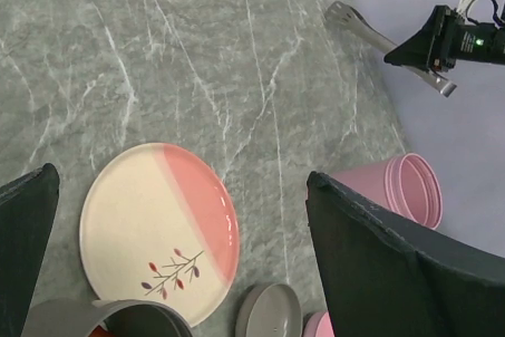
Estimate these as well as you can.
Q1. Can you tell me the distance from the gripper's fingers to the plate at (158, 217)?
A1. ~36.2 cm

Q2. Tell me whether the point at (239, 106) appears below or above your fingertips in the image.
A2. above

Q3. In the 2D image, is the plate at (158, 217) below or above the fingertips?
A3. below

